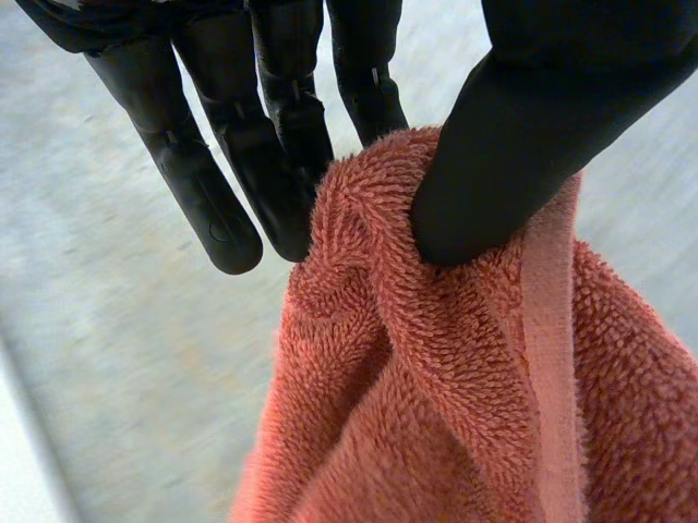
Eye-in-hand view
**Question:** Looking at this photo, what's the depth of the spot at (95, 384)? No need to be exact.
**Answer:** 59 cm

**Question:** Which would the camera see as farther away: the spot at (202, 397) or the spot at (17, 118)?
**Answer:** the spot at (17, 118)

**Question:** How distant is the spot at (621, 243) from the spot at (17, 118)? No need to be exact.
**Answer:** 101 cm

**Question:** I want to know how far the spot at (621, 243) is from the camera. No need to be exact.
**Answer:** 59 cm

